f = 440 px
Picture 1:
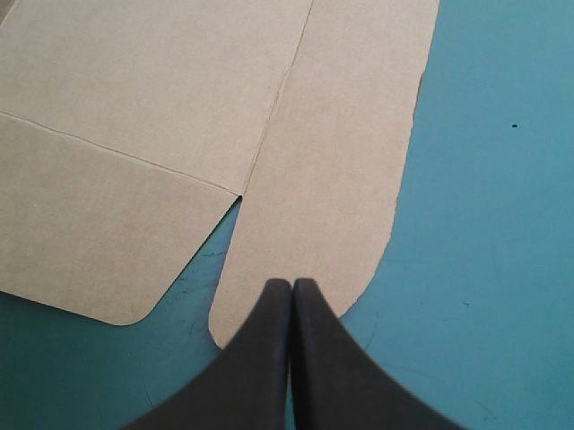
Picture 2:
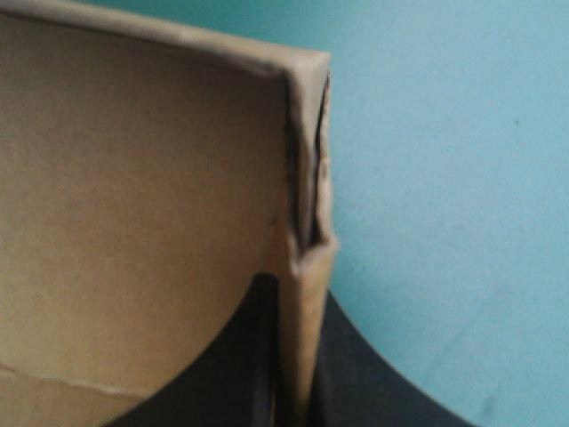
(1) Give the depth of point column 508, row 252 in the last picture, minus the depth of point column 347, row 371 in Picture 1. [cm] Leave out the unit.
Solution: 14.6
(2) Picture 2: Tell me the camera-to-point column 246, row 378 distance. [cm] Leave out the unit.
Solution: 7.2
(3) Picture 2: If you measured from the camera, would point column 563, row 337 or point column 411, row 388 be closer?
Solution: point column 411, row 388
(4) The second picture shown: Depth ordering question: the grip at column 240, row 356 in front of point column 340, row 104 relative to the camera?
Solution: Yep
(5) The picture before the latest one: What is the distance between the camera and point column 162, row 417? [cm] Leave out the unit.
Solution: 6.1
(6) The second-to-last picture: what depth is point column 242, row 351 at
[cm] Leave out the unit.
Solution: 8.2
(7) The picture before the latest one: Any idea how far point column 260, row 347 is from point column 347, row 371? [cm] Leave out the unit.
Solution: 1.7
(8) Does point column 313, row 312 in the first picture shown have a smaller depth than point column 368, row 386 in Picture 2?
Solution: Nope
